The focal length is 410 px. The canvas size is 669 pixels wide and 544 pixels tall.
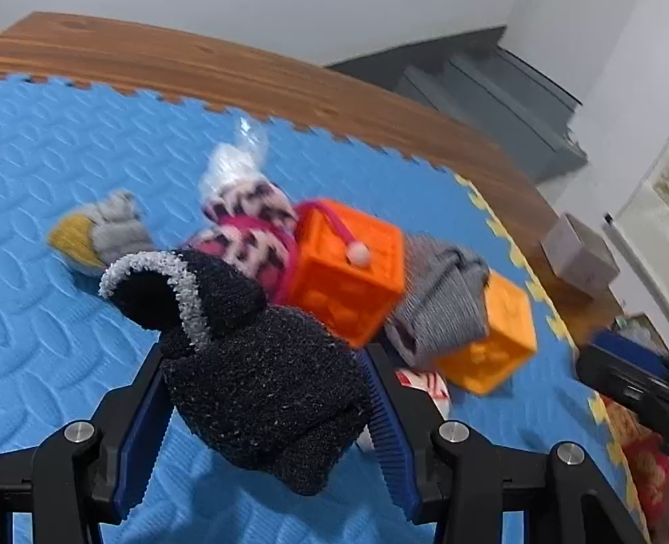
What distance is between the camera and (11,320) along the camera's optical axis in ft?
0.49

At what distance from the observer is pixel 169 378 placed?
92 millimetres

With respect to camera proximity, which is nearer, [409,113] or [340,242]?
[340,242]

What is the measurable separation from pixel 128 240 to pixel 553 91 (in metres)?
2.01

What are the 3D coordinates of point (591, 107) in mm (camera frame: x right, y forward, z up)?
(1135, 1418, 662)

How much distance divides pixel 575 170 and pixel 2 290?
1808 mm

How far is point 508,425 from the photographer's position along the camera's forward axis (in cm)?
24.8

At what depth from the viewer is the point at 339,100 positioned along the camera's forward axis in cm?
59.4

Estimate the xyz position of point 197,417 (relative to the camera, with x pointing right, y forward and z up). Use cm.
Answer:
(-3.3, 9.4, -3.7)

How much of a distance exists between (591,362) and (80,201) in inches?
11.86

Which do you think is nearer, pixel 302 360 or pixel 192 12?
pixel 302 360

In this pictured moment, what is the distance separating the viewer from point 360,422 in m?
0.10

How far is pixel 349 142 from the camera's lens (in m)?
0.44

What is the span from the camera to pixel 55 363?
0.15m

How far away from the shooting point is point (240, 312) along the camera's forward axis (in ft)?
0.32

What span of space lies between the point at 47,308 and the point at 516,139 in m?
1.75

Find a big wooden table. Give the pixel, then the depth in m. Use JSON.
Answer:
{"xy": [194, 55], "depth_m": 0.508}

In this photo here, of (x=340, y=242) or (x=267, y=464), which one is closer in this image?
(x=267, y=464)
